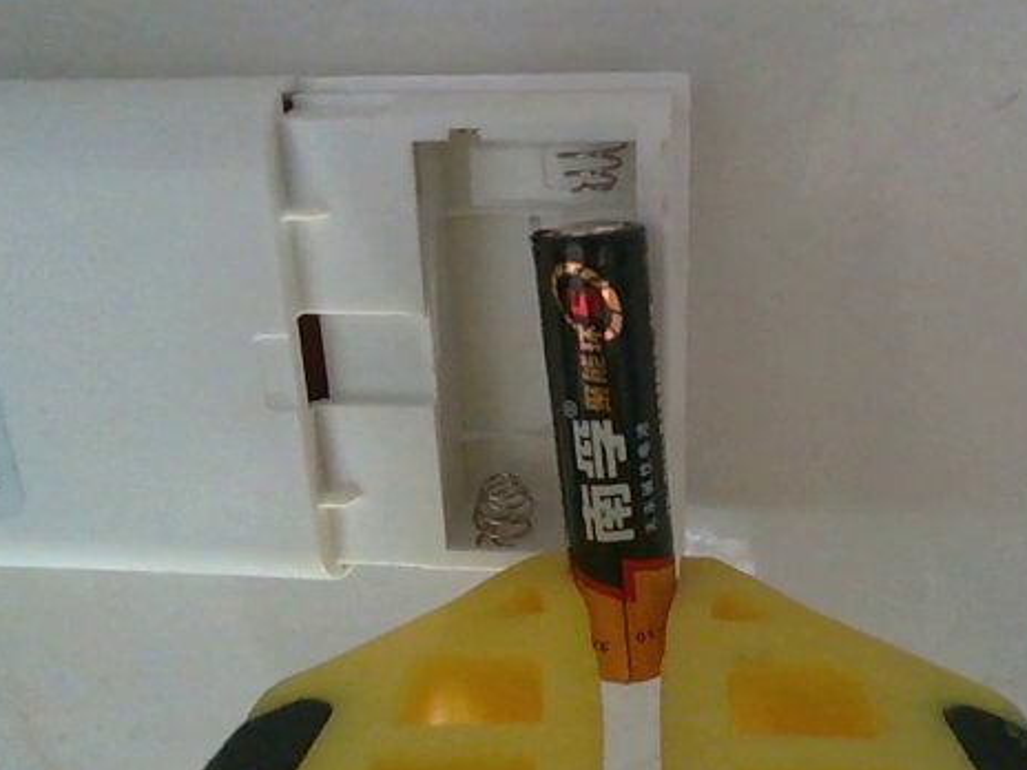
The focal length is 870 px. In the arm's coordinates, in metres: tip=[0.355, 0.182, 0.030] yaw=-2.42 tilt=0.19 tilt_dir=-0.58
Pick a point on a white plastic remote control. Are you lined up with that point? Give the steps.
White plastic remote control: at (120, 209)
Where the gripper would land: (642, 537)
Offset right in the image ≈ -0.048 m
Offset up in the image ≈ 0.044 m
Image right, in the arm's axes = (cos(yaw), sin(yaw)) = (cos(-2.42), sin(-2.42)) = (-0.751, -0.661)
Image up, in the arm's axes = (-sin(yaw), cos(yaw)) = (0.661, -0.751)
Move = offset right · image right + offset up · image up = -0.048 · (-0.751, -0.661) + 0.044 · (0.661, -0.751) = (0.065, -0.001) m
Goal = tip + move = (0.355, 0.182) + (0.065, -0.001) = (0.420, 0.181) m
Length of the move = √(0.065² + (-0.001)²) = 0.065 m
Lined up (within 0.02 m)? 0.065 ≥ 0.02, so no
